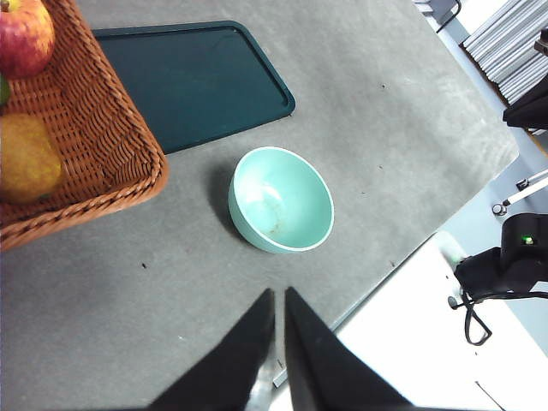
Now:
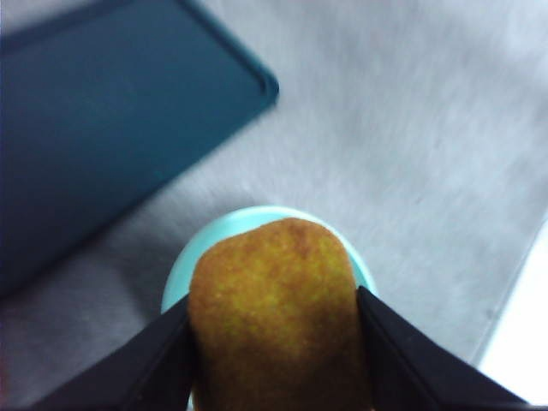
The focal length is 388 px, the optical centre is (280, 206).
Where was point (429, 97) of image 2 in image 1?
[380, 140]
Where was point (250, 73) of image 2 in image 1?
[280, 93]
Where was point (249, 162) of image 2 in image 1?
[271, 139]
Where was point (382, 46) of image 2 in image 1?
[358, 104]
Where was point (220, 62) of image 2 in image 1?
[264, 82]
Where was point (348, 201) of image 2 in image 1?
[323, 178]
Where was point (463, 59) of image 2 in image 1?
[406, 127]
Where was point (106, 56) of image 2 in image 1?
[203, 59]
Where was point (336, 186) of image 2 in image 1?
[318, 168]
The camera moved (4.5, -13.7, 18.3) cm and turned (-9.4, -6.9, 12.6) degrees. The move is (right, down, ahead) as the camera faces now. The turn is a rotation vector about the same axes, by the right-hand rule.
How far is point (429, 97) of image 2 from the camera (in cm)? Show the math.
Match in image 1: (380, 140)
Lens distortion: small
With the camera's turn undone = (380, 140) rotated by (9.4, 6.9, -12.6) degrees = (412, 41)
Parallax in y = 41 - 97 = -56 px
Pixels from centre = 41 - 206 = -165 px
Depth = (focal length · move down - pixels from centre · move ahead) / parallax = (388 · (-13.7) - (-165) · 18.3) / (-56) = (-5315.6 - (-3019.5)) / (-56) = -2296.1 / (-56) = 41.0 cm
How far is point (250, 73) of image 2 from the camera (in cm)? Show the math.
Match in image 1: (280, 93)
Lens distortion: small
With the camera's turn undone = (280, 93) rotated by (9.4, 6.9, -12.6) degrees = (294, 17)
Parallax in y = 17 - 73 = -56 px
Pixels from centre = 17 - 206 = -189 px
Depth = (focal length · move down - pixels from centre · move ahead) / parallax = (388 · (-13.7) - (-189) · 18.3) / (-56) = (-5315.6 - (-3458.7)) / (-56) = -1856.9 / (-56) = 33.2 cm
